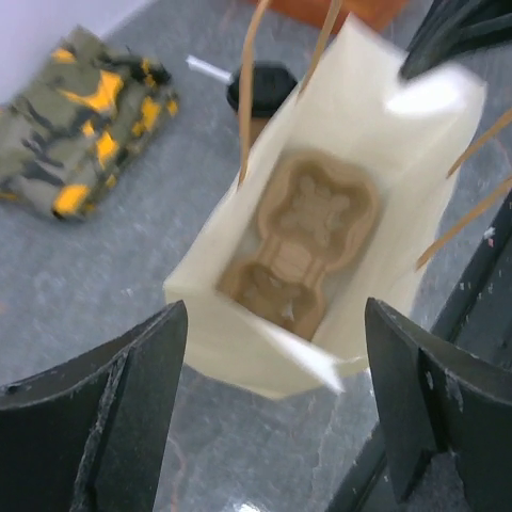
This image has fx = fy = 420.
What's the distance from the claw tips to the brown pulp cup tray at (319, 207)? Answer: 29.0 centimetres
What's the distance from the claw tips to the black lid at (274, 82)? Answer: 41.8 centimetres
